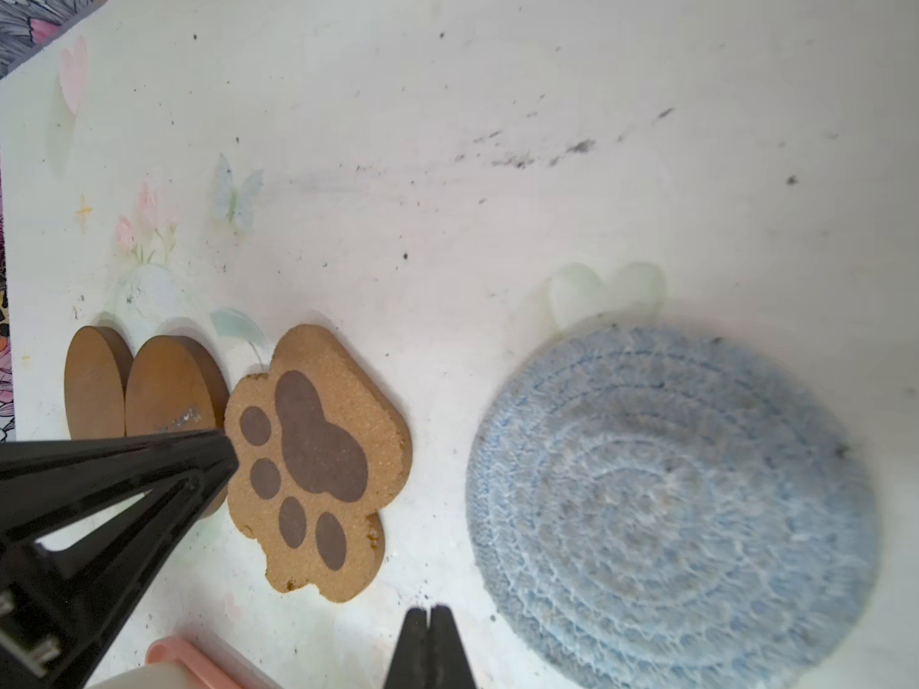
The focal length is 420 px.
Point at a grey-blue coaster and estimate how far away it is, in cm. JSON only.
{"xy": [675, 513], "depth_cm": 11.8}
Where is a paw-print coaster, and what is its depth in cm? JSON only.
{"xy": [320, 462], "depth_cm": 19.1}
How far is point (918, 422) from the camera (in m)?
0.094
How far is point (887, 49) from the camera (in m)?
0.093
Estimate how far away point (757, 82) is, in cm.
10.5
